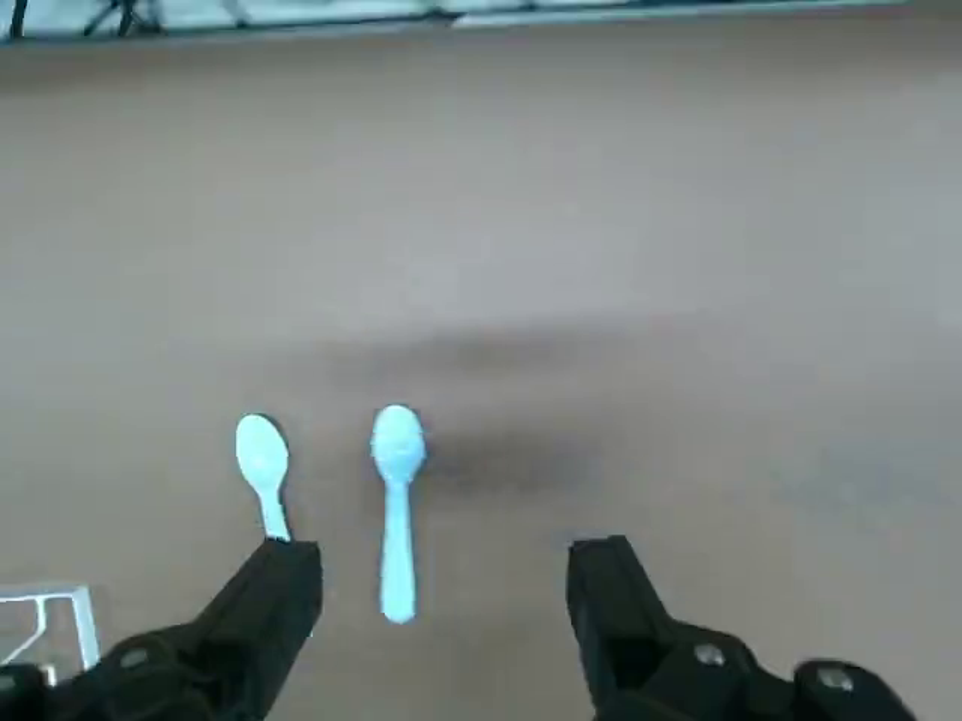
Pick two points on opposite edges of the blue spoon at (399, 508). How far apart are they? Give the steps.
Real size: about 15.7 cm
Edge pixels: (399, 406), (399, 622)
Size in pixels = 622 - 406 = 216 px
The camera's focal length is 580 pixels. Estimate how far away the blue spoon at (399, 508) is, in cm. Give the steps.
Depth = focal length * real size / size in pixels = 580 * 15.7 / 216 = 42.2 cm
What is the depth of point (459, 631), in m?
0.416
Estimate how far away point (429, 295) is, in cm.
39.2
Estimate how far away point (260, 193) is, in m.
0.382
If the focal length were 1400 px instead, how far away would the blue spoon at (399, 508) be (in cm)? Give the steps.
Depth = focal length * real size / size in pixels = 1400 * 15.7 / 216 = 101.8 cm
